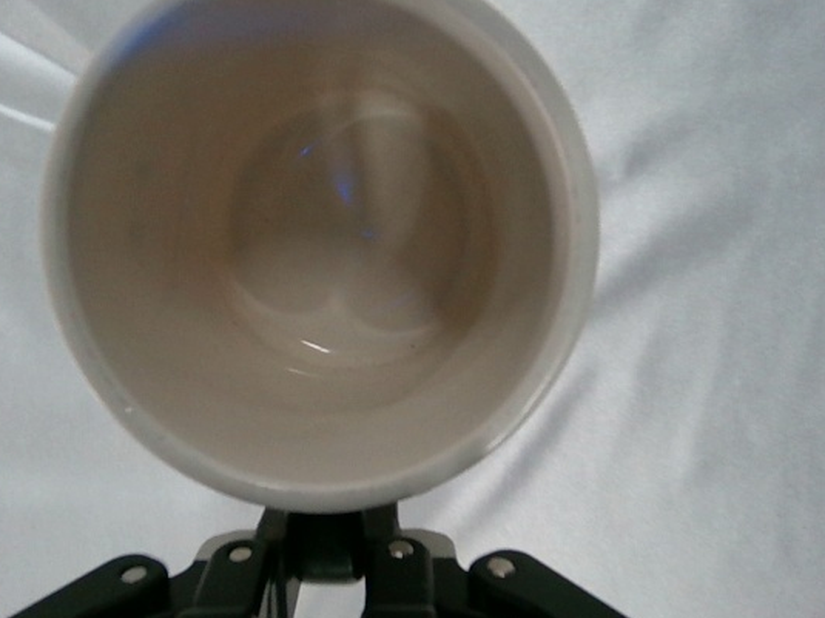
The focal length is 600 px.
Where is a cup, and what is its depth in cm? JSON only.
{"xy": [321, 201], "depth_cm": 18.2}
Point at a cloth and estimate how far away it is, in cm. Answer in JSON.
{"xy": [685, 475], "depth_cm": 25.2}
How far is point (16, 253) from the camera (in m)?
0.245
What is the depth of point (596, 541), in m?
0.253
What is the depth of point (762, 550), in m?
0.254
